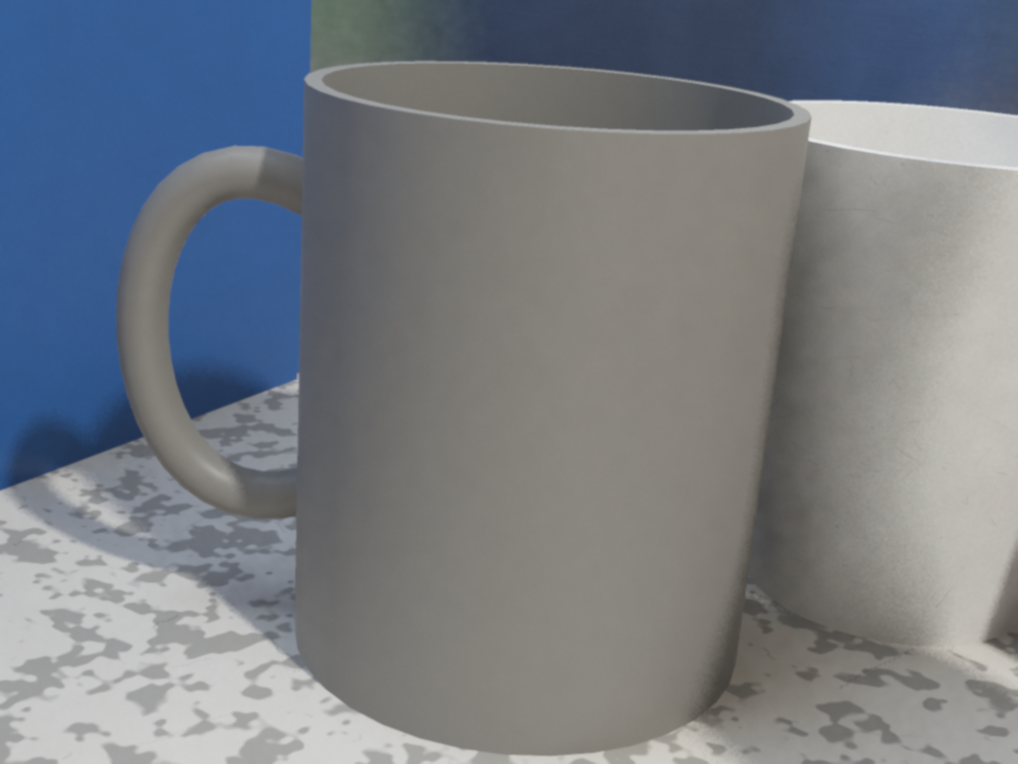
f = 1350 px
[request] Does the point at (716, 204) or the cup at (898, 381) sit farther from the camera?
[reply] It would be the cup at (898, 381).
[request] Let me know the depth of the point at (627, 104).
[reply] Somewhere near 28.6 cm.
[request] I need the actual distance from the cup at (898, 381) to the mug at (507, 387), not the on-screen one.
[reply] Straight line: 8.8 cm.
